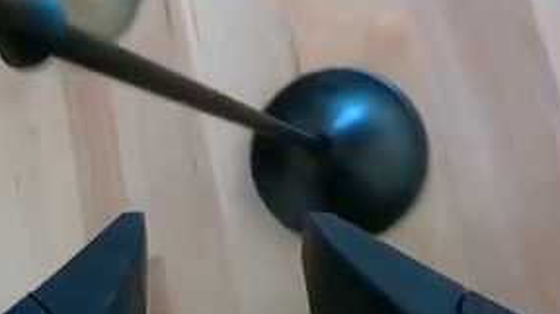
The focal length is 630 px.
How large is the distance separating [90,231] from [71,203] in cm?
1.7

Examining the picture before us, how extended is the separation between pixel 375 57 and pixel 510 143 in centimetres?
5.9

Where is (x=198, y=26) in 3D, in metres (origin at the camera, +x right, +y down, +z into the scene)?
(-0.038, -0.059, 0.284)

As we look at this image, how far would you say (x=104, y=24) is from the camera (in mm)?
291

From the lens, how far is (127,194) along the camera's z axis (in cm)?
28.8

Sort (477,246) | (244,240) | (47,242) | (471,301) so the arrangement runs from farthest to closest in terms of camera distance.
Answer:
(47,242) → (244,240) → (477,246) → (471,301)

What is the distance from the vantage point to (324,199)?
9.67 inches

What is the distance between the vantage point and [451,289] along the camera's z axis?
3.20 inches

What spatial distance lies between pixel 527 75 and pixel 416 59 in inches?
1.55

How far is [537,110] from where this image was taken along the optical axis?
24.5 centimetres

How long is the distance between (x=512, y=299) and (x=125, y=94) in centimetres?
18.1

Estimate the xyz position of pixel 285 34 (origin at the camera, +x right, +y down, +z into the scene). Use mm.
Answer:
(2, -52, 272)

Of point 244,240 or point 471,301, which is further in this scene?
point 244,240

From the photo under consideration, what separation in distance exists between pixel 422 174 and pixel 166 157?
0.11 metres

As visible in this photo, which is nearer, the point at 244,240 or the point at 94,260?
the point at 94,260

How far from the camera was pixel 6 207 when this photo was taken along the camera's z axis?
307mm

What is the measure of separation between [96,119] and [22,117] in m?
0.05

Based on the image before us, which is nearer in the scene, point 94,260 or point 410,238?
point 94,260

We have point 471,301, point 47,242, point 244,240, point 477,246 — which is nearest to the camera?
point 471,301

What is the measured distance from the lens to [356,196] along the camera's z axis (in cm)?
24.2

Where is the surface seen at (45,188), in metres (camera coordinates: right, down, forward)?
(-0.116, 0.016, 0.301)

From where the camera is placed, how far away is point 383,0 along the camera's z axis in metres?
0.26

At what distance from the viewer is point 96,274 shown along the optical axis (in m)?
0.08
